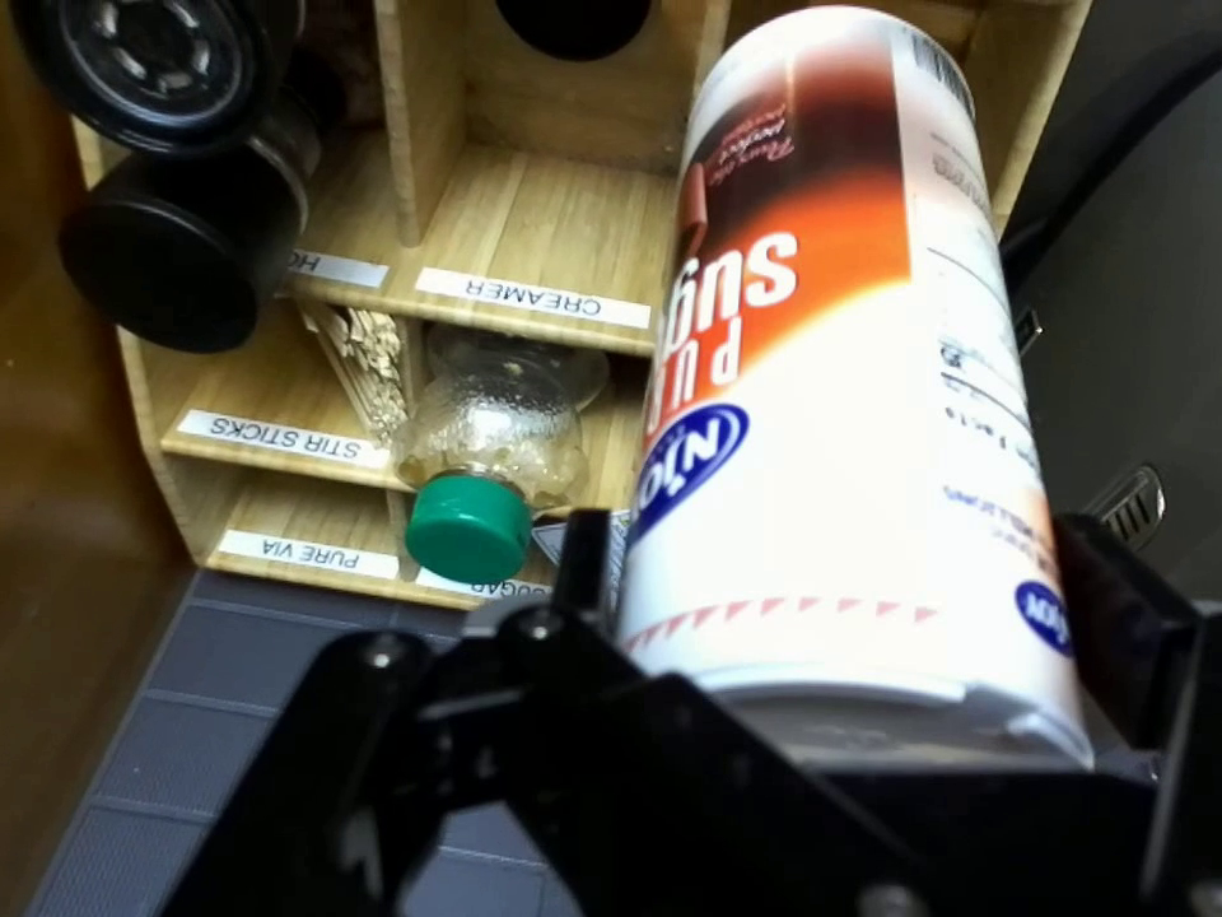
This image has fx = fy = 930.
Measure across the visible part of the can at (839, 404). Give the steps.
Actual size ≈ 7.1 cm
Endpoints: (645, 438), (1020, 374)
Size in pixels = √((1020 - 645)² + (438 - 374)²) = 380 px
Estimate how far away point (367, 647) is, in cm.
10.8
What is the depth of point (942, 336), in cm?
16.7
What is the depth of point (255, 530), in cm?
43.9
